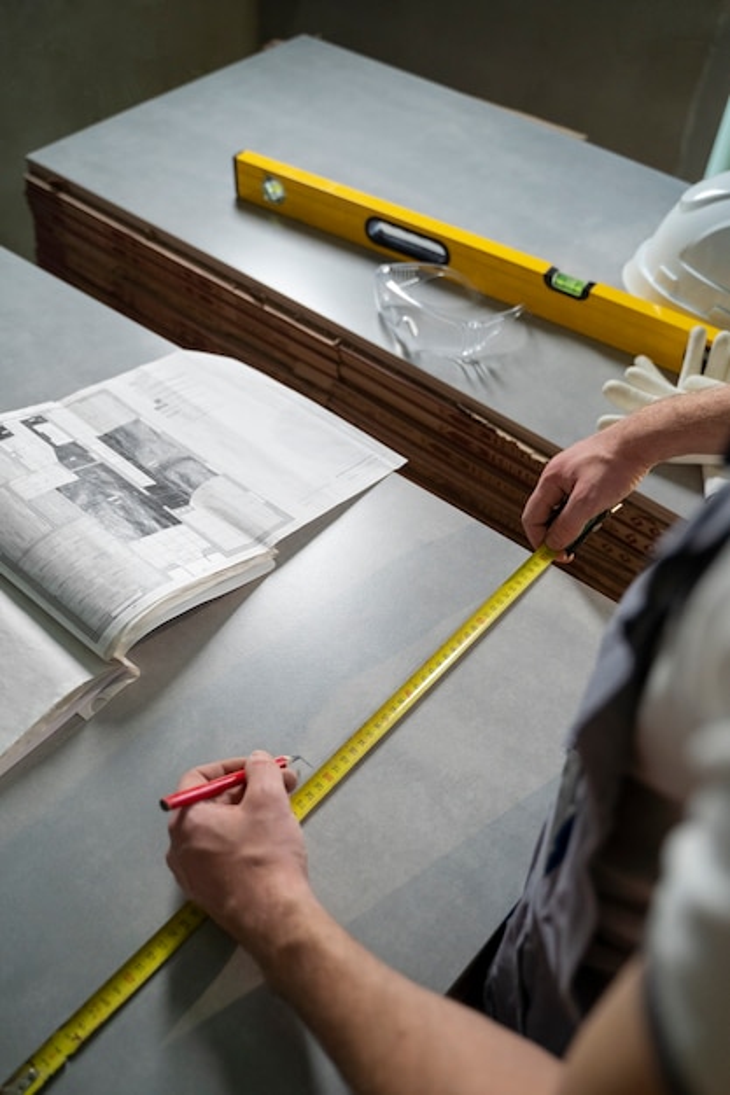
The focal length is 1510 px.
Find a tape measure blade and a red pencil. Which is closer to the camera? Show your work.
Tape measure blade: pixel (415, 686), depth ≈ 110.7 cm
Red pencil: pixel (210, 788), depth ≈ 98.7 cm
Compare the depths: 98.7 < 110.7
Closer: red pencil
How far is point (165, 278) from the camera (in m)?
1.616
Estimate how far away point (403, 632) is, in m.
1.147
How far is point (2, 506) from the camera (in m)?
1.163
